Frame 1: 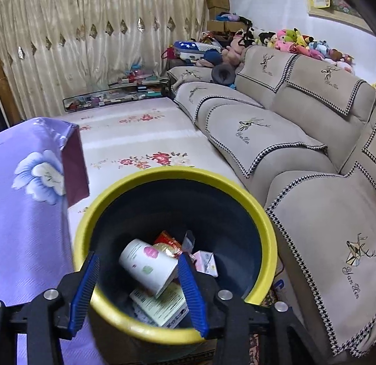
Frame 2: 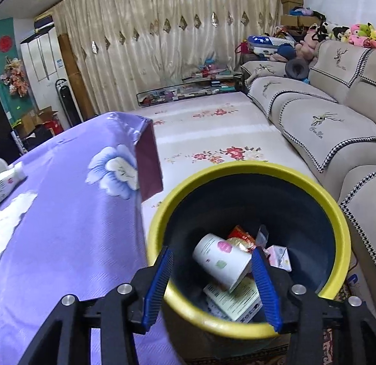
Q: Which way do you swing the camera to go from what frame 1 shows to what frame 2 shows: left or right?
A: Left
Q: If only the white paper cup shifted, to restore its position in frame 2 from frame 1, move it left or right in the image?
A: Right
